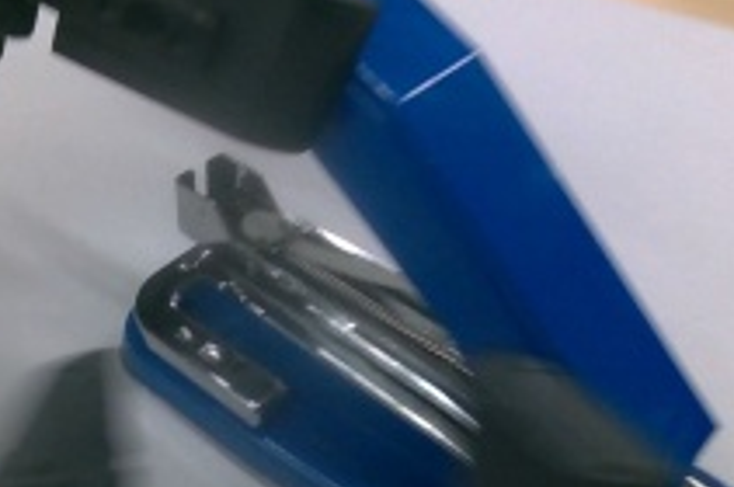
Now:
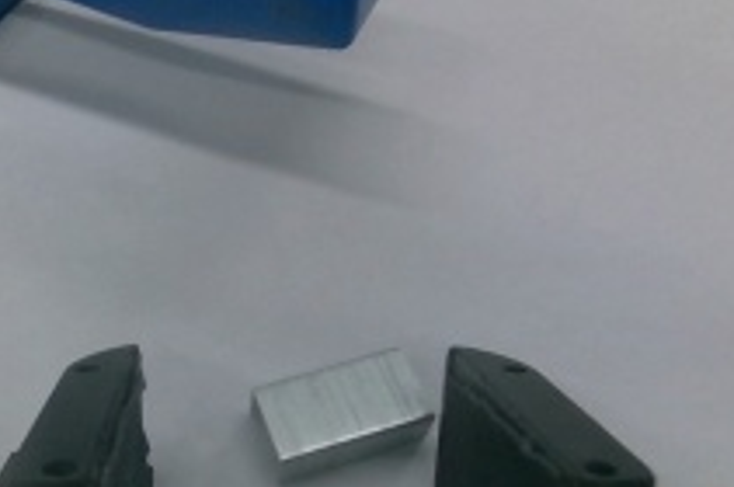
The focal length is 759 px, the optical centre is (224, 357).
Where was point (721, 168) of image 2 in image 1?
out of view
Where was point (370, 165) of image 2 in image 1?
out of view
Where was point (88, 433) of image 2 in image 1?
on the gripper
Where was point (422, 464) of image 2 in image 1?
out of view
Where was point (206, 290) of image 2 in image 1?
out of view
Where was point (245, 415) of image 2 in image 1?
out of view
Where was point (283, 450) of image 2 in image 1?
out of view
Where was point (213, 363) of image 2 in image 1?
out of view
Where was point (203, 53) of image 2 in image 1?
out of view
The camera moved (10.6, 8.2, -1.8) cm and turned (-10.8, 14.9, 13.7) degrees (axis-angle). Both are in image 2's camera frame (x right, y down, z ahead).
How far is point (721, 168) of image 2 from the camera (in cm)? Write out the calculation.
Same point in image 1: out of view, so can't triangulate
Depth by eye ~ 14.6 cm
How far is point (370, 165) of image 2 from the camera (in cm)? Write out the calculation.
Same point in image 1: out of view, so can't triangulate
Depth by eye ~ 14.6 cm
